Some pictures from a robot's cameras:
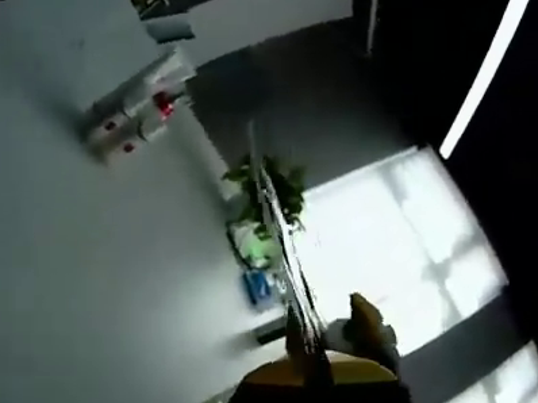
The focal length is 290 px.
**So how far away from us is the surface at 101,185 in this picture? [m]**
0.37 meters

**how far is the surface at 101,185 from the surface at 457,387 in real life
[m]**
2.92 meters

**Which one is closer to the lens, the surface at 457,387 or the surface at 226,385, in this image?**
the surface at 226,385

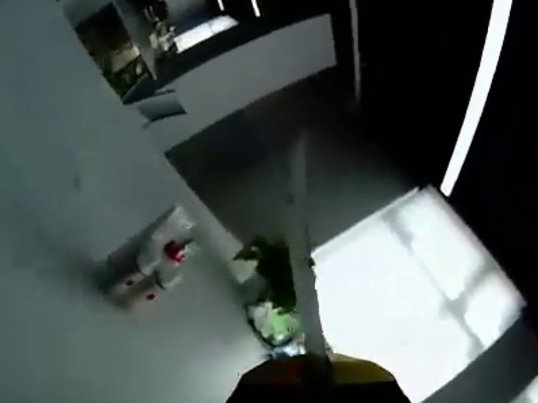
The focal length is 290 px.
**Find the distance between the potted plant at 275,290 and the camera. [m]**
1.15 meters

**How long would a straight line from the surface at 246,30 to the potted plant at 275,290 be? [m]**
2.73 meters

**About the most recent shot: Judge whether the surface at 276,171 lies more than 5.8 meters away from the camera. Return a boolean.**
false

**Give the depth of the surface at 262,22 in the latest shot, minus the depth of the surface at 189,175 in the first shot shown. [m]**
1.87 meters

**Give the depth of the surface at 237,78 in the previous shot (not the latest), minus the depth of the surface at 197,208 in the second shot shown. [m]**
2.01 meters

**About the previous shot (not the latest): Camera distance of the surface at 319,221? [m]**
2.68 meters

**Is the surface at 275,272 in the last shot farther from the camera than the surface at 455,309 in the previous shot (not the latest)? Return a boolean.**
false

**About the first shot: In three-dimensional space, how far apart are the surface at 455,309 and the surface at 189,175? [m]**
2.51 meters

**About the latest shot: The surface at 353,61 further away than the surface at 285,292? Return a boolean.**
true

